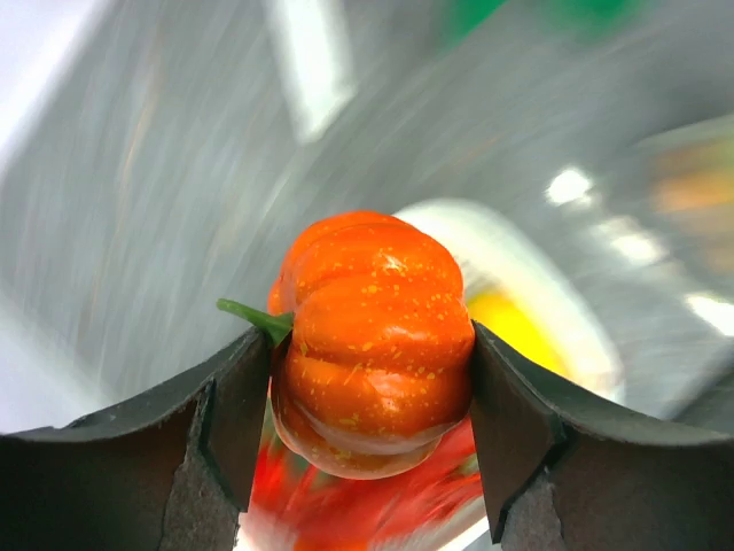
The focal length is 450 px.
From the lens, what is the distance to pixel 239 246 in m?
0.47

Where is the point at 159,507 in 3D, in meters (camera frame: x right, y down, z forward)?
(-0.033, 0.035, 0.068)

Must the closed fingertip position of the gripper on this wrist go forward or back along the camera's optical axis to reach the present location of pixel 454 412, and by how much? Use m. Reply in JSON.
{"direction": "back", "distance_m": 0.025}

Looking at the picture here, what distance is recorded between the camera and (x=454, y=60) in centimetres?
42.2

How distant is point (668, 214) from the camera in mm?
403

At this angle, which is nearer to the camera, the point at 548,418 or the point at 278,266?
the point at 548,418

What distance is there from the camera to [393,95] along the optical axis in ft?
1.42

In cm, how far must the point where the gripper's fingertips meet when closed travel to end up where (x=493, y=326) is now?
25.3

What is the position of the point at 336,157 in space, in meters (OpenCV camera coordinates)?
(-0.037, -0.119, 0.448)

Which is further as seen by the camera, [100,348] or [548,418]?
[100,348]

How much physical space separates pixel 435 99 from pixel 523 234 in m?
0.15

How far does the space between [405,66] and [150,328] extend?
0.39 metres

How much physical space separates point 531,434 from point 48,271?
58.9 cm

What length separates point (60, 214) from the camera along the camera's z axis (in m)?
0.50

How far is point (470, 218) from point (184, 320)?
323 millimetres

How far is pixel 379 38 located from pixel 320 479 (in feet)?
1.32

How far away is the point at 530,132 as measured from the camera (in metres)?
0.42

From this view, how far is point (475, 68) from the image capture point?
420 millimetres

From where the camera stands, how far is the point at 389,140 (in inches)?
17.25

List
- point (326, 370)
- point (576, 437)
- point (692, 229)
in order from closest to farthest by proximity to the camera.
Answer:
point (576, 437)
point (326, 370)
point (692, 229)

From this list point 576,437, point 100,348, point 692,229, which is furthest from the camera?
point 100,348

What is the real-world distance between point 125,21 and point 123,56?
3.7cm

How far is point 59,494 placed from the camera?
0.167 ft

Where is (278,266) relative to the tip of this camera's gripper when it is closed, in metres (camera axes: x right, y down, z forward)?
(-0.097, -0.029, 0.317)

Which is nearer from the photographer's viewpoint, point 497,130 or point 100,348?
point 497,130

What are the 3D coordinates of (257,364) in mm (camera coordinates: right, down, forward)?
(-32, 24, 123)

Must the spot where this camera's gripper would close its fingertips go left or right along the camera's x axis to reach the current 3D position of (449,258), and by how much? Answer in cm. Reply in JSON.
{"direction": "right", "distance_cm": 2.5}
